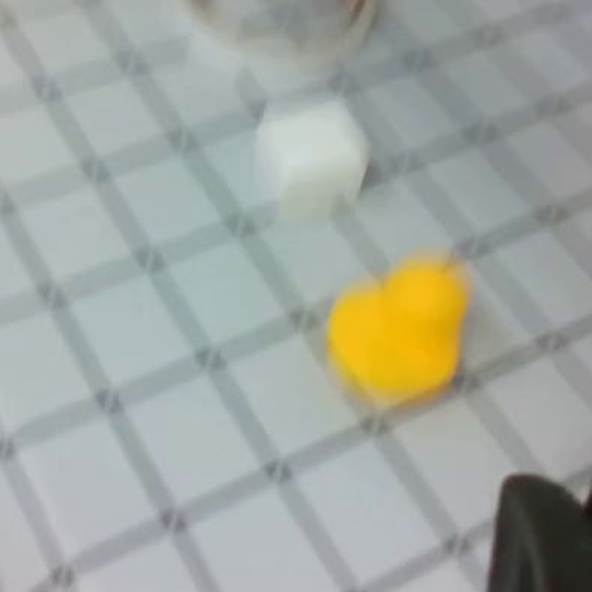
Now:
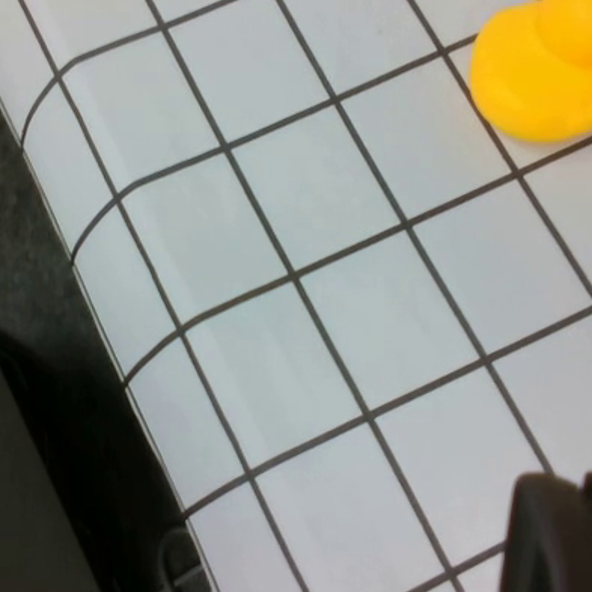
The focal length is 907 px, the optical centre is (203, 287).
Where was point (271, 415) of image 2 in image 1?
out of view
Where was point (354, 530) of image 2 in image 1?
out of view
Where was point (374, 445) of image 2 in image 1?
out of view
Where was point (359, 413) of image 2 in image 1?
out of view
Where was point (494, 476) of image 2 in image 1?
out of view
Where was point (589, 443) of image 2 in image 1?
out of view
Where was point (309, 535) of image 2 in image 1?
out of view
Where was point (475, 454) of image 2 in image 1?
out of view
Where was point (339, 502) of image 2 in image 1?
out of view
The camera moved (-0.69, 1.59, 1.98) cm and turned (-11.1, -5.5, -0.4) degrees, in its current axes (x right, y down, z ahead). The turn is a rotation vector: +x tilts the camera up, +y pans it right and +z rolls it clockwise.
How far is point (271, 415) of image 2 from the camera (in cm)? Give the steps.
In image 1: out of view, so can't triangulate
Depth ≈ 30.6 cm
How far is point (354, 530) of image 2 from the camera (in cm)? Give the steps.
In image 1: out of view, so can't triangulate
Depth ≈ 29.7 cm
